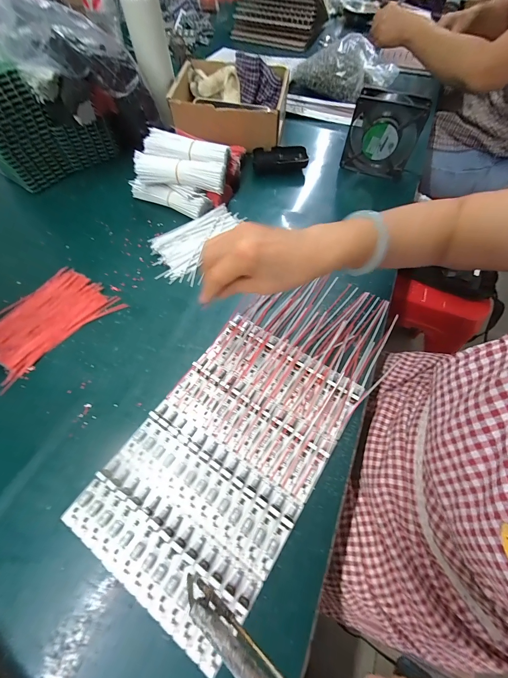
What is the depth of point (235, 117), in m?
0.526
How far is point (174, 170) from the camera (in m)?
0.458
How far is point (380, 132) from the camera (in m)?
0.490
